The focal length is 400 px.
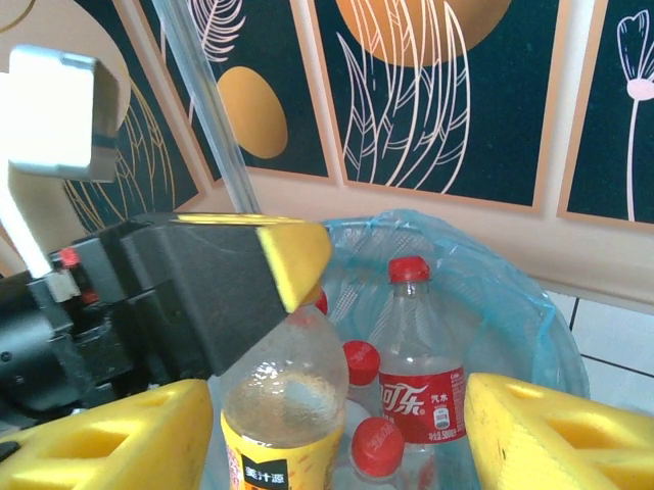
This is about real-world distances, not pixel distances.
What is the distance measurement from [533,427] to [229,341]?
0.109 metres

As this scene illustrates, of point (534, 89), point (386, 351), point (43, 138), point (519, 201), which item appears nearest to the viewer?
point (43, 138)

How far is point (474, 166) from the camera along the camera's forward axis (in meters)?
0.579

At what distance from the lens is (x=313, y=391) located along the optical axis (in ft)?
0.601

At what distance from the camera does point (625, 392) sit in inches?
17.89

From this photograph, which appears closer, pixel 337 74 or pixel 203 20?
pixel 337 74

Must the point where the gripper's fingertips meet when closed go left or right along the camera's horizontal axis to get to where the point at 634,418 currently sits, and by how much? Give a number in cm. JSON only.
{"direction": "right", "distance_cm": 5.0}

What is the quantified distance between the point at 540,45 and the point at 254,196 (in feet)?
2.061

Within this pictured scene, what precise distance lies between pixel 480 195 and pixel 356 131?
220 mm

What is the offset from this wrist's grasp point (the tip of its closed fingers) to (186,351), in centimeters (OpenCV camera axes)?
(-5.4, 0.4, 5.6)

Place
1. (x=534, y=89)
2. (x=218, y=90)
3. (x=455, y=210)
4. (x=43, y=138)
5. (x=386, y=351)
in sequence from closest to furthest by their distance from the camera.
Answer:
(x=43, y=138)
(x=386, y=351)
(x=534, y=89)
(x=455, y=210)
(x=218, y=90)

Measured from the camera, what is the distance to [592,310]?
54.6 cm

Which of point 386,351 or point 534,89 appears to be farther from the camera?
point 534,89

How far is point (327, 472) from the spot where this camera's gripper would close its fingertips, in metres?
0.130

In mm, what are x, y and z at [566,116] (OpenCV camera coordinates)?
(284, -157, 474)

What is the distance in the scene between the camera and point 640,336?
1.652ft

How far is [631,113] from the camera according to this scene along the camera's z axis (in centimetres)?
43.8

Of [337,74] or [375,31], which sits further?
[337,74]

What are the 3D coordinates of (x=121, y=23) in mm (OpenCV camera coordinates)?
(-326, -358, 633)

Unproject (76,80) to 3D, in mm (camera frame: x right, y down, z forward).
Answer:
(-85, -58, 136)

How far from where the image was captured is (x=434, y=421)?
0.285 m

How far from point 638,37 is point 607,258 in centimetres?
28.3

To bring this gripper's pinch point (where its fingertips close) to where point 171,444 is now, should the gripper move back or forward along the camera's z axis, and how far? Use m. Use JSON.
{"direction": "back", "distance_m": 0.020}

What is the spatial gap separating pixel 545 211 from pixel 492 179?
8.5cm

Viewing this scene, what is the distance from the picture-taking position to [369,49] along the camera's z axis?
0.556 metres

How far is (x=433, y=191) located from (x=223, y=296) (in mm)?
550

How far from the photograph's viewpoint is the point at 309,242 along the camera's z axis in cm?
16.5
